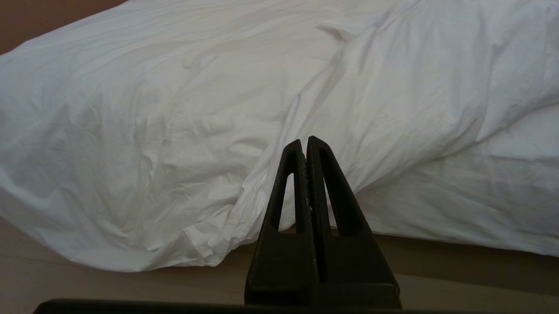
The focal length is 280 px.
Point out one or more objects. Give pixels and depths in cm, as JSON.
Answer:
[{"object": "floor", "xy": [87, 288], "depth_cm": 85.6}]

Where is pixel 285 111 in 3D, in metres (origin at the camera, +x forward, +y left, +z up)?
(0.495, -0.006, 0.084)

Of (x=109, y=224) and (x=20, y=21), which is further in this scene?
(x=20, y=21)

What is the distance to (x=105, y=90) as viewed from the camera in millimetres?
553

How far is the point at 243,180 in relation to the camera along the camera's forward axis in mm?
485

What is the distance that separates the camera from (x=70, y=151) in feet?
1.90

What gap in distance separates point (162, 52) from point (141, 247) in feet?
1.38

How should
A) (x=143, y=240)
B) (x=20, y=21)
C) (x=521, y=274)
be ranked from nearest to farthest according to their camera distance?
(x=143, y=240), (x=521, y=274), (x=20, y=21)

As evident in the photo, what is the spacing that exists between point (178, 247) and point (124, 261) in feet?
0.55

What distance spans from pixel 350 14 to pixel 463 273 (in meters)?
0.83

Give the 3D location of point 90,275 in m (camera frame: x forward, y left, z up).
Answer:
(0.884, 0.607, -0.367)

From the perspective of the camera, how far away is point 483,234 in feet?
1.79

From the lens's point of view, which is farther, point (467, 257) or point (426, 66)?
point (467, 257)

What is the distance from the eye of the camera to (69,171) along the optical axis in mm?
601

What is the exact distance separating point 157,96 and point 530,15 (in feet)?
2.07

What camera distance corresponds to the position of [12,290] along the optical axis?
2.840ft

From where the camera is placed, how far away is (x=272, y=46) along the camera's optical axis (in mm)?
612

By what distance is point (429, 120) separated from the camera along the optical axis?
41.9cm
